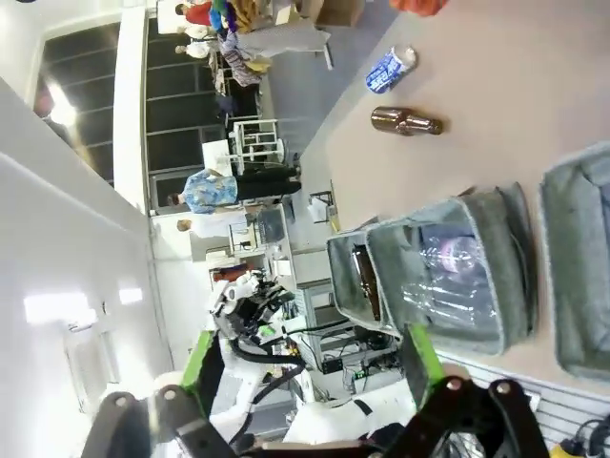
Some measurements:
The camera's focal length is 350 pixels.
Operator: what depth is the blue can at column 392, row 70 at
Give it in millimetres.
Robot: About 575 millimetres.
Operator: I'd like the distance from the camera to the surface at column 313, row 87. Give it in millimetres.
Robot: I'd estimate 3599 millimetres.
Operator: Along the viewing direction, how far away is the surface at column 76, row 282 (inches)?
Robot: The surface at column 76, row 282 sits about 106.2 inches away.
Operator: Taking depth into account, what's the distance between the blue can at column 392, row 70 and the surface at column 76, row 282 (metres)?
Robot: They're about 3.221 metres apart.
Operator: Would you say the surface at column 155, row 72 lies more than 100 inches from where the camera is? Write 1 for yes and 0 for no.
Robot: 1
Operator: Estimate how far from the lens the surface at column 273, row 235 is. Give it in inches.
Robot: 100.5 inches from the camera.
